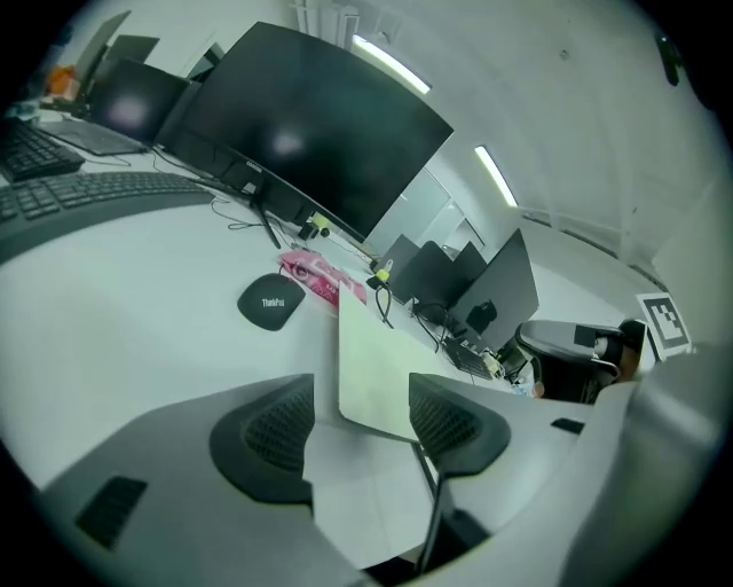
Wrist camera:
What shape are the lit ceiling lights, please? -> They are long, thin and straight, like narrow bars.
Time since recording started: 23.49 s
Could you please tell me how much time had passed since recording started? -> 23.49 s
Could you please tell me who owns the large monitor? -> I'm sorry, but the photo can't show who owns the monitor.
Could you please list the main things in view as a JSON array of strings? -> ["monitors", "keyboards", "computer mouse", "pink packet", "pale flat sheet", "cables", "laptop", "chair", "ceiling lights", "black-and-white square marker", "gripper fingers", "white desktop"]
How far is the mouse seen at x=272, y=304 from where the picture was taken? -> approximately 0.5 ft
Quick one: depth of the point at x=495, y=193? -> approximately 9.9 ft
